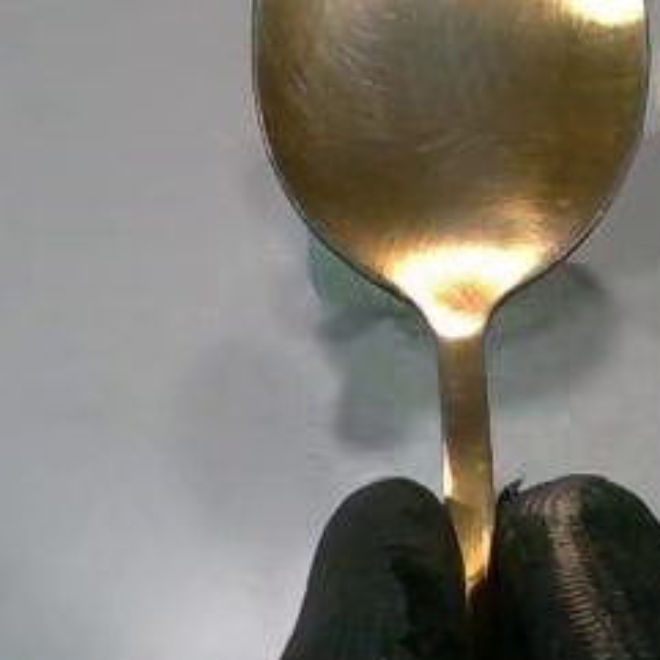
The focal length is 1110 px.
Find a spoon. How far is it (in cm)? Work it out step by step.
Location: (453, 39)
Edges: (291, 197), (609, 197)
Size in the image = 609 - 291 = 318 px
Actual size ~ 3.5 cm
Distance from the camera = focal length * actual size / size in the image = 1110 * 3.5 / 318 = 12.2 cm
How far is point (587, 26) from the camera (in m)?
0.122
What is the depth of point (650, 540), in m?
0.087
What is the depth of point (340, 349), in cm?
28.8
